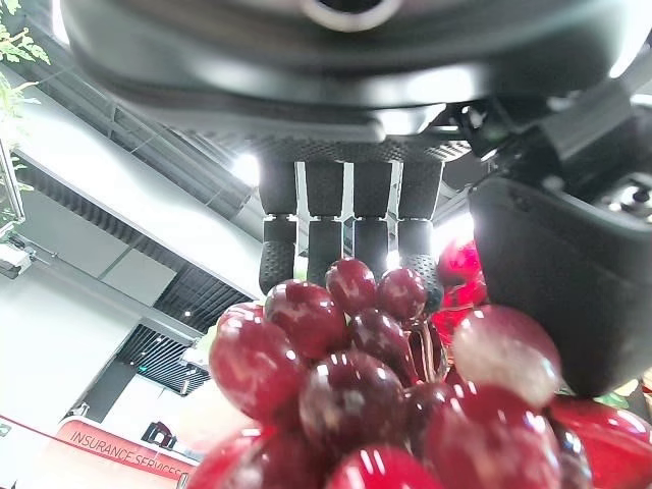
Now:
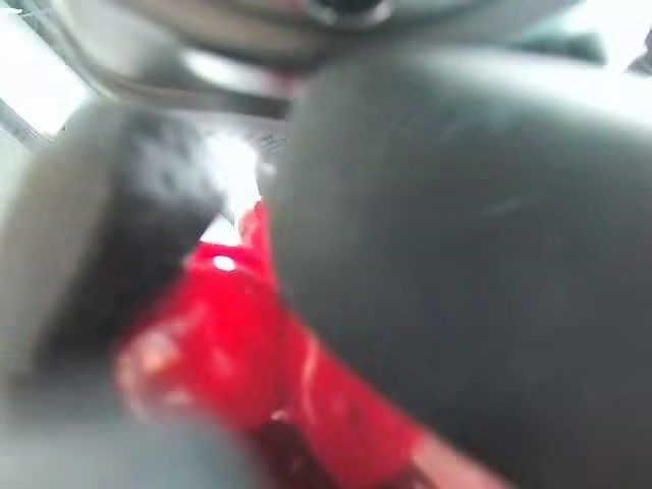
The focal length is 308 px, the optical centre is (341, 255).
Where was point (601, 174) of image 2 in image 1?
out of view
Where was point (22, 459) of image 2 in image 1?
out of view
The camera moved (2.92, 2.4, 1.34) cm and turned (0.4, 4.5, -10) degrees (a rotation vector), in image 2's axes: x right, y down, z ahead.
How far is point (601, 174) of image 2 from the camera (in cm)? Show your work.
In image 1: out of view, so can't triangulate
Depth ≈ 4.0 cm
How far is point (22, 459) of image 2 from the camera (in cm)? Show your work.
In image 1: out of view, so can't triangulate
Depth ≈ 6.1 cm
